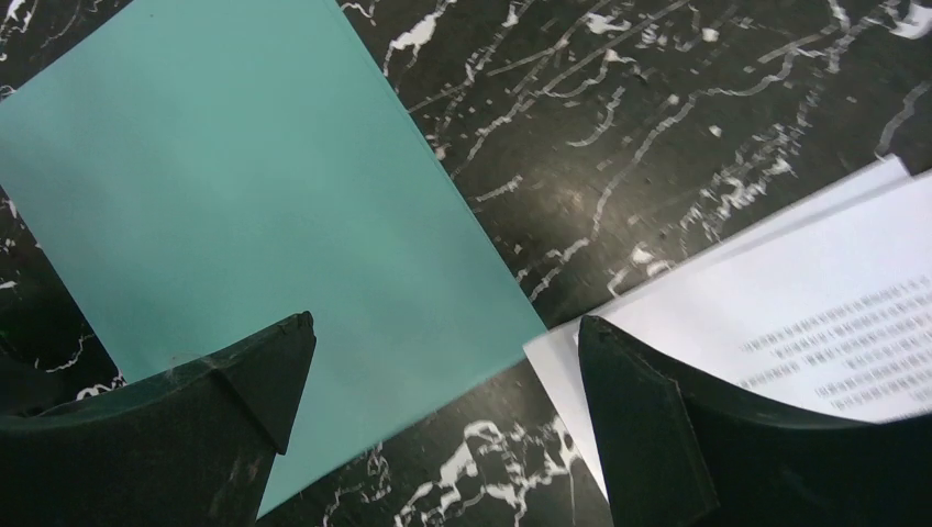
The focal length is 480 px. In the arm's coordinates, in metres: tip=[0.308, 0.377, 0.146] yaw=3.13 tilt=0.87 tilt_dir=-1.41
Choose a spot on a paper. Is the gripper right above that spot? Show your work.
Paper: at (224, 180)
Going straight down, the gripper lands at: (493, 294)
Offset right in the image ~ -0.167 m
Offset up in the image ~ 0.069 m
Image right, in the arm's axes = (cos(yaw), sin(yaw)) = (cos(3.13), sin(3.13)) = (-1.000, 0.012)
Image up, in the arm's axes = (-sin(yaw), cos(yaw)) = (-0.012, -1.000)
Move = offset right * image right + offset up * image up = -0.167 * (-1.000, 0.012) + 0.069 * (-0.012, -1.000) = (0.166, -0.071) m
New position = tip + move = (0.308, 0.377) + (0.166, -0.071) = (0.474, 0.306) m
Distance to move = sqrt(0.166**2 + (-0.071)**2) = 0.181 m
Lined up (within 0.02 m)? 0.181 >= 0.02, so no
